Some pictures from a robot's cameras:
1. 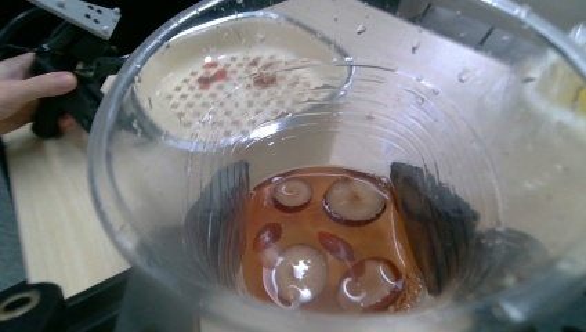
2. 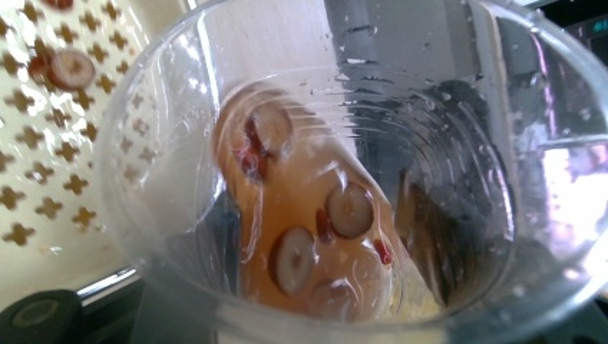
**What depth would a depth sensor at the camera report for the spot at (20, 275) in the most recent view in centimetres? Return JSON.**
{"answer_cm": 17.9}

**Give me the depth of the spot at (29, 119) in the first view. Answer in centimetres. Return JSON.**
{"answer_cm": 32.9}

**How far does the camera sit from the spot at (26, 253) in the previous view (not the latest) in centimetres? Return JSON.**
{"answer_cm": 26.1}

